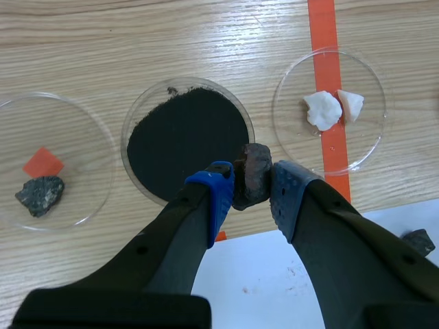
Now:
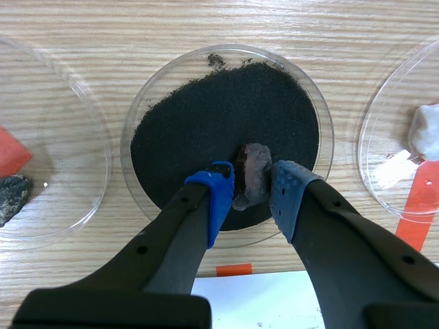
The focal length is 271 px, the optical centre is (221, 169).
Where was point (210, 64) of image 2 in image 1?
[169, 92]
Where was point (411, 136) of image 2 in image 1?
[306, 117]
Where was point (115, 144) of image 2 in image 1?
[117, 150]
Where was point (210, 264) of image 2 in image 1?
hidden
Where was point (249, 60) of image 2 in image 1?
[191, 87]
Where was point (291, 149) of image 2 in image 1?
[230, 137]
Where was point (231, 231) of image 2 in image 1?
hidden
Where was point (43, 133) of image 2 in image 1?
[71, 149]
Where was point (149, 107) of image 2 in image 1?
[136, 123]
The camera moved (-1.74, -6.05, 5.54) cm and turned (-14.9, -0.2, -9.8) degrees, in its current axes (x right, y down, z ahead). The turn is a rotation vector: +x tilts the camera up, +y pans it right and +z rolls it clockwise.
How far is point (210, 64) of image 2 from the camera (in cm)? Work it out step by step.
In image 1: (169, 92)
Lens distortion: small
With the camera's turn undone = (169, 92) rotated by (14.9, 0.2, 9.8) degrees = (186, -1)
Parallax in y = -1 - 64 = -65 px
Pixels from centre = -1 - 169 = -170 px
Depth = (focal length * move down - pixels from centre * move ahead) / parallax = (271 * (-6.05) - (-170) * 5.54) / (-65) = (-1639.55 - (-941.8)) / (-65) = -697.75 / (-65) = 10.7 cm
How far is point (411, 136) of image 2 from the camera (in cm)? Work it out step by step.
In image 1: (306, 117)
Lens distortion: small
With the camera's turn undone = (306, 117) rotated by (14.9, 0.2, 9.8) degrees = (329, 56)
Parallax in x = 329 - 411 = -82 px
Pixels from centre = 329 - 221 = 108 px
Depth = (focal length * move right - pixels from centre * move ahead) / parallax = (271 * (-1.74) - 108 * 5.54) / (-82) = (-471.54 - 598.32) / (-82) = -1069.86 / (-82) = 13.0 cm
